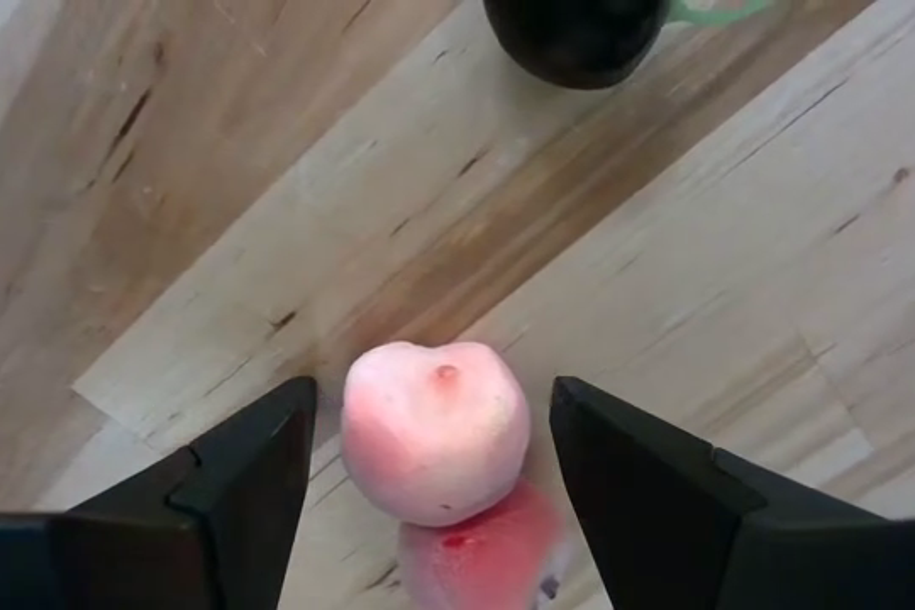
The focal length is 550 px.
<question>If a horizontal line sweeps up the photo from its bottom edge, which would it touch first, the small pink toy fruit at (436, 429) or the dark toy fruit at (576, 33)?</question>
<answer>the small pink toy fruit</answer>
<question>In a horizontally flipped copy of this photo, which side would the dark toy fruit at (576, 33) be on compared with the small pink toy fruit at (436, 429), right or left?</question>
<answer>left</answer>
<question>If you pan a magnifier downward starting at the photo's top edge, which of the small pink toy fruit at (436, 429) or the dark toy fruit at (576, 33) does it pass over first?</question>
<answer>the dark toy fruit</answer>
